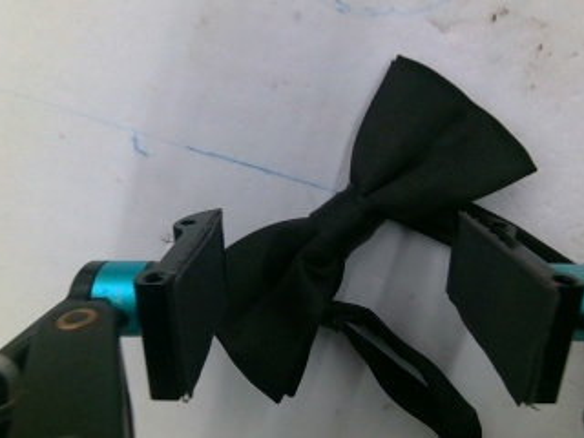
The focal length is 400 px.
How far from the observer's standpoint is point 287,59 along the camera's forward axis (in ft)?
0.40

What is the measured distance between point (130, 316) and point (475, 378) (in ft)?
0.34

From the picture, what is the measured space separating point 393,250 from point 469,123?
0.04 m

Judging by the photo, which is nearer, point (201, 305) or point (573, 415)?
point (201, 305)

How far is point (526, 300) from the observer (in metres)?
0.07

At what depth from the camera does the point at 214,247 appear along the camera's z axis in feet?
0.30

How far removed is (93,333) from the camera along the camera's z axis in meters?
0.06

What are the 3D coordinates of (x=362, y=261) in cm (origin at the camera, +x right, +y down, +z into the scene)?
(2.2, 1.3, 12.3)

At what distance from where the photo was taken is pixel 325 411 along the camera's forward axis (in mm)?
132

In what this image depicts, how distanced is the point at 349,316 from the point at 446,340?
0.104 ft

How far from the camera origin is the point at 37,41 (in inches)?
5.38

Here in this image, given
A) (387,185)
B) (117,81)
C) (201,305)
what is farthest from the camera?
(117,81)

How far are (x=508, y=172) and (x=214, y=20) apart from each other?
9.7cm

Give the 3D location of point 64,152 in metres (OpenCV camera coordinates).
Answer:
(-0.080, -0.023, 0.140)

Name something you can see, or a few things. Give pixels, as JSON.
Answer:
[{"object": "black bow tie", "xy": [387, 192]}]

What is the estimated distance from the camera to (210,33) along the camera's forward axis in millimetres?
124

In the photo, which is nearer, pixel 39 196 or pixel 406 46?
pixel 406 46

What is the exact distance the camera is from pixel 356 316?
0.12 metres
